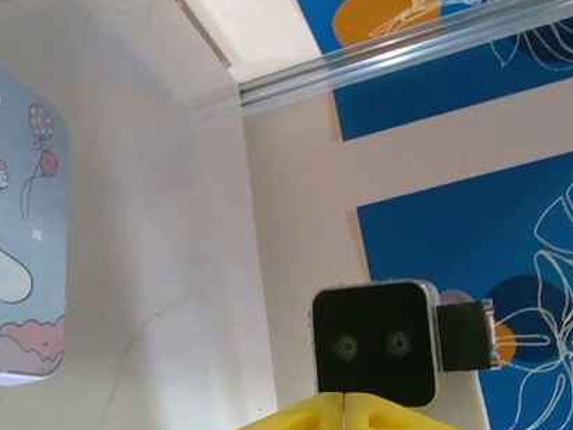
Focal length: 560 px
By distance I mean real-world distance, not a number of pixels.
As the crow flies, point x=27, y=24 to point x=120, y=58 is 12.1 centimetres.
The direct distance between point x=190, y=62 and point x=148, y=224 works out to 28.1 centimetres.
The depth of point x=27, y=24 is 40.1 centimetres.
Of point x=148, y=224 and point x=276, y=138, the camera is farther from point x=276, y=138.
